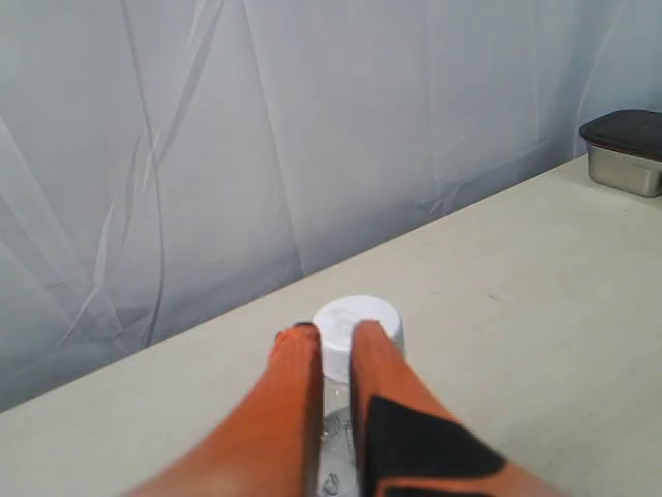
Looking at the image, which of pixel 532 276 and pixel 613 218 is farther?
pixel 613 218

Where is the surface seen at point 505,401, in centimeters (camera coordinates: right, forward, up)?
(15.6, 45.6, -15.6)

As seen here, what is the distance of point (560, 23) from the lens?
77.9 centimetres

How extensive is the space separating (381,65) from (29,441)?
0.57m

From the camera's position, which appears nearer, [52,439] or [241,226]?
[52,439]

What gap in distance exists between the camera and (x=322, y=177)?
695mm

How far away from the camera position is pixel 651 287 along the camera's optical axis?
56.2cm

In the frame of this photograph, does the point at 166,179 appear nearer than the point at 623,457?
No

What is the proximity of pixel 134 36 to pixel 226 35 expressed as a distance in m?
0.09

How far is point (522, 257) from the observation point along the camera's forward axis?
643 mm

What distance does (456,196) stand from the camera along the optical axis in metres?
0.83

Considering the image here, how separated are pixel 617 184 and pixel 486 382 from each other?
43.9cm

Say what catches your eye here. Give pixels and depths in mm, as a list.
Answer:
- steel box (626, 150): 712 mm

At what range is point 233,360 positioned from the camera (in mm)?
552

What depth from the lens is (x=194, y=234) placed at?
0.64m

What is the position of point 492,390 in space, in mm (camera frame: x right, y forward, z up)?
(149, 468, -151)

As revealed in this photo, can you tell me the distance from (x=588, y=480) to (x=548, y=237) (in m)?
0.35

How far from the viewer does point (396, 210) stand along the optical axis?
0.78 meters
